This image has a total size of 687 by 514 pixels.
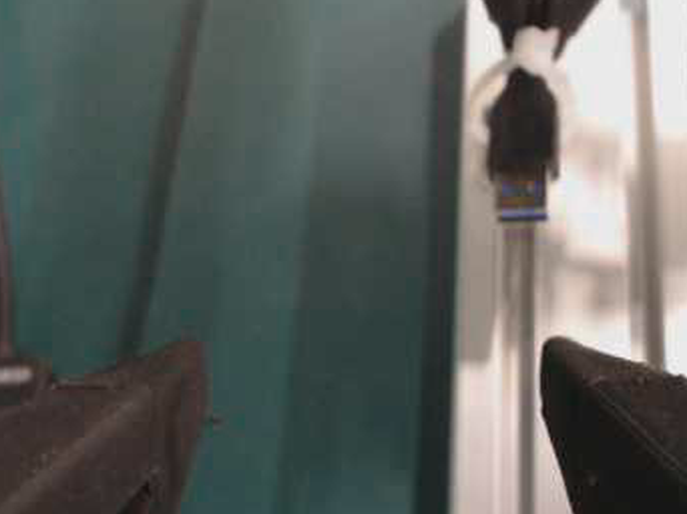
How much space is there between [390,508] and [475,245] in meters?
0.068

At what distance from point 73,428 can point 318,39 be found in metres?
0.275

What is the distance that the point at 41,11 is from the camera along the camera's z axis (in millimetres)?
398

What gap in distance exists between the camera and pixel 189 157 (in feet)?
1.186

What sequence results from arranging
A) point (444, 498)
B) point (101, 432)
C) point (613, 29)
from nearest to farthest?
point (101, 432), point (444, 498), point (613, 29)

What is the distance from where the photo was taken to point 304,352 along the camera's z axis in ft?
1.076

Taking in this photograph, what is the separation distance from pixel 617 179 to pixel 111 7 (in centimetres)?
16.8

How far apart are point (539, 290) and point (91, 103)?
14.8cm

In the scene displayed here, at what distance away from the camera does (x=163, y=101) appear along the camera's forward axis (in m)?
0.375

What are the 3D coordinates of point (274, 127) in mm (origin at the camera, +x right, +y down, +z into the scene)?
(-19, -36, 363)

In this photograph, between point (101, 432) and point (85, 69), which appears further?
point (85, 69)

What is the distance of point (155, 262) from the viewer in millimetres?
349

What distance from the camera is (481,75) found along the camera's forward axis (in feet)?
1.070

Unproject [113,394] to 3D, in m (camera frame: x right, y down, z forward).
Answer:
(-0.022, 0.013, 0.126)

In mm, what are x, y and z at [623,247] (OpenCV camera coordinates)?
(69, -2, 312)

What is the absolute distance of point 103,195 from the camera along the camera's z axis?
0.361 m

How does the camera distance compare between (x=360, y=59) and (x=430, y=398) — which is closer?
(x=430, y=398)

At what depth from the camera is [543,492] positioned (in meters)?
0.284

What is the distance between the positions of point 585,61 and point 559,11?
0.259ft

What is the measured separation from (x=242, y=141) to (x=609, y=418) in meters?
0.252

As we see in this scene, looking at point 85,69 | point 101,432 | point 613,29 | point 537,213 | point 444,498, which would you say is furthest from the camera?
point 85,69

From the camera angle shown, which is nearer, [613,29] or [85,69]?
[613,29]

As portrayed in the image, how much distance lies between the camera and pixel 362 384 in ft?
1.054
